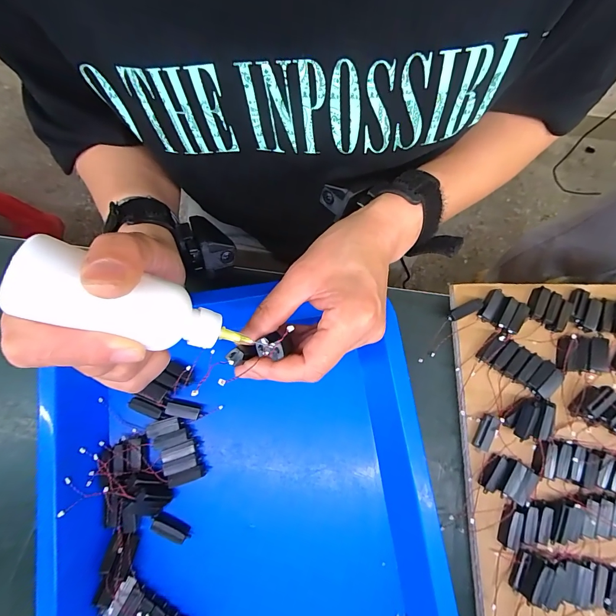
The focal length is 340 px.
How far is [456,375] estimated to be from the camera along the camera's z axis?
0.30 metres

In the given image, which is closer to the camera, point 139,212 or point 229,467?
point 139,212

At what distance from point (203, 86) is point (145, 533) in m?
0.33

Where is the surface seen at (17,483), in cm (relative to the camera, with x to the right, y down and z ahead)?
(-23.7, 14.3, 28.1)

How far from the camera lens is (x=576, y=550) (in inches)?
10.30

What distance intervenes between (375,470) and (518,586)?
12.6 cm

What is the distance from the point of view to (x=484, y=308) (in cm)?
29.7

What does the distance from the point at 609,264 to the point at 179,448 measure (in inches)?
28.73

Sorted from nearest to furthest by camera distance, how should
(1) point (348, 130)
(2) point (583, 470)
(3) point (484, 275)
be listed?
1. (1) point (348, 130)
2. (2) point (583, 470)
3. (3) point (484, 275)

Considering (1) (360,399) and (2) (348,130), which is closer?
(2) (348,130)

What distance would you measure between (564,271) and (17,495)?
905mm

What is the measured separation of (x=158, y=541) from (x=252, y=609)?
91 mm

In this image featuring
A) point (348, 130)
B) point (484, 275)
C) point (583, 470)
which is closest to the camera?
point (348, 130)

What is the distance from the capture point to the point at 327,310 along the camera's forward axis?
0.673 feet

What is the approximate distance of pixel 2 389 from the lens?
29.2 cm

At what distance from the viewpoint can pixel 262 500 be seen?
0.918 ft

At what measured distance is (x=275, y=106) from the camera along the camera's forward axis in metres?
0.23

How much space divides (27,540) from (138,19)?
0.37 metres

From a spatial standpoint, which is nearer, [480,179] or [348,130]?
[348,130]

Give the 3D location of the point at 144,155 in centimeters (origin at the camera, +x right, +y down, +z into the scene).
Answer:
(-14.3, -13.3, 30.1)

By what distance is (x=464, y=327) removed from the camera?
0.30 m

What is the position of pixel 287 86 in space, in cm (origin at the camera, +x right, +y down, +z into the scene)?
(-1.3, -14.1, 21.8)

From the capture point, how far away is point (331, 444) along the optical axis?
0.29 meters
